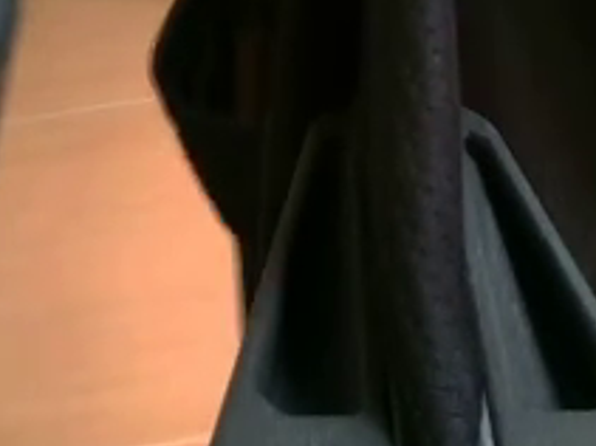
* **the surface at (187,323) depth value:** 1.45 m
* **range to the surface at (139,348):** 1.44 m
* **the surface at (49,441) range from camera:** 1.35 m
* **the surface at (165,345) depth value:** 1.43 m
* **the surface at (12,241) z-depth:** 1.63 m
* **the surface at (97,402) depth (from camera):** 1.38 m
* **camera range to the surface at (94,111):** 1.83 m
* **the surface at (187,323) distance from the surface at (97,402):** 0.18 m
